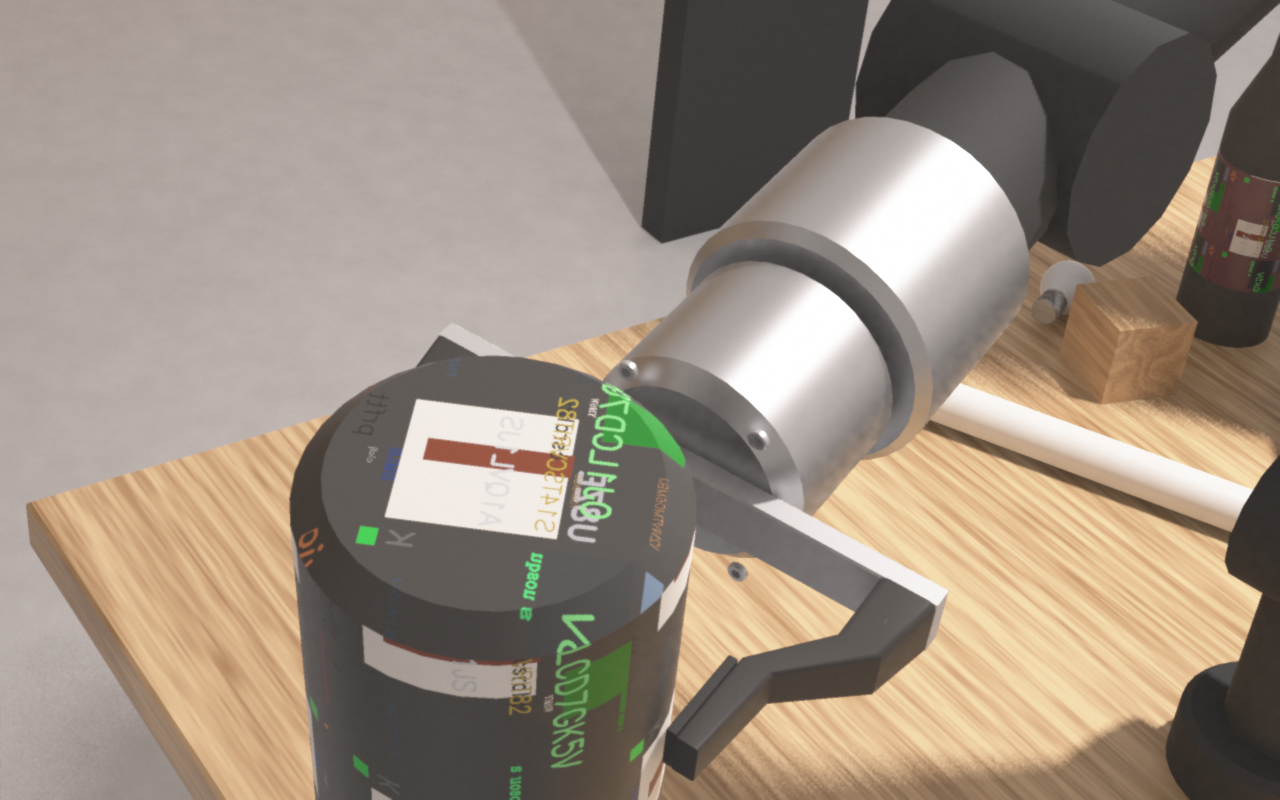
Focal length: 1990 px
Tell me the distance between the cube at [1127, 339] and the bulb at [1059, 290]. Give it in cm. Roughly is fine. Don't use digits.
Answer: nine centimetres
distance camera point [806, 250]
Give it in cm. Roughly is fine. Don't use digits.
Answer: forty-six centimetres
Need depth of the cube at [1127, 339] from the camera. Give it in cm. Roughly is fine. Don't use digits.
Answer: one hundred thirteen centimetres
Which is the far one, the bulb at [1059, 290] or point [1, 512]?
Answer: point [1, 512]
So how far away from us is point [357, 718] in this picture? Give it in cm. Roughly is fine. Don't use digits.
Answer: thirty-seven centimetres
